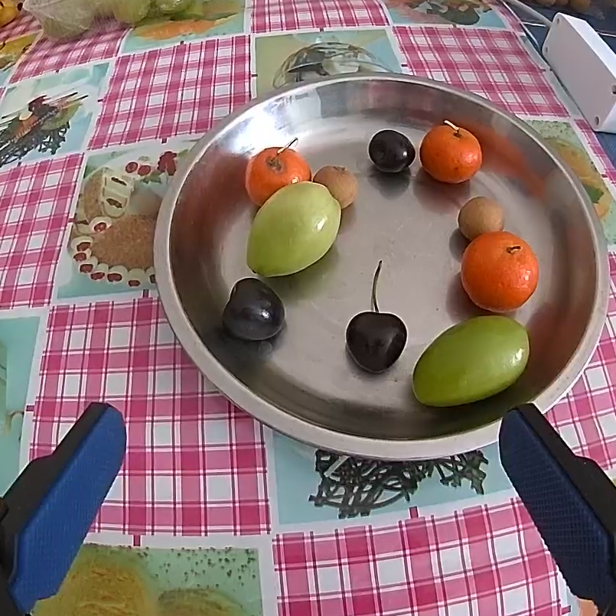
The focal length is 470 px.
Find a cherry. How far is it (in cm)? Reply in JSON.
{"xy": [375, 337], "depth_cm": 20.3}
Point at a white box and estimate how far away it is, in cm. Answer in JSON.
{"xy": [591, 73], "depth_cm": 29.0}
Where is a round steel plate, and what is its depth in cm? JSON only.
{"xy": [578, 210], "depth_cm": 22.4}
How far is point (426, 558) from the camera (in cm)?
16.5
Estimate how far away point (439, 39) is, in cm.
35.5
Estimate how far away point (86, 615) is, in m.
0.150
